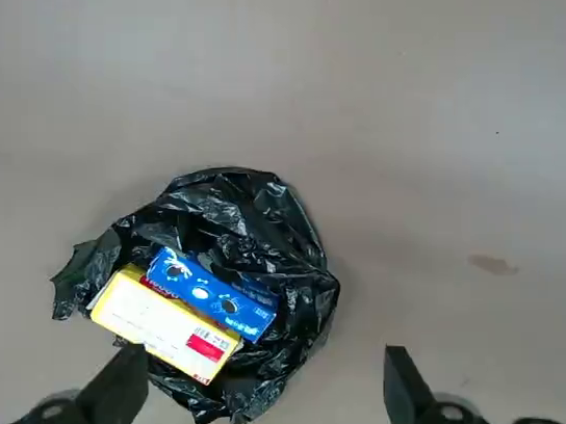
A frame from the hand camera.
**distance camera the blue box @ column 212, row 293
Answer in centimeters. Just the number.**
54.2

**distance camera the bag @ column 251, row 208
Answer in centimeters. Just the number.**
48.4

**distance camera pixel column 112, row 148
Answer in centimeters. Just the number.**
55.5

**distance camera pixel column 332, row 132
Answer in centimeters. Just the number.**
54.3

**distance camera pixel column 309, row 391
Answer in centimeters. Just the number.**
64.4

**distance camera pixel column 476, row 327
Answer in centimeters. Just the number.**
61.1

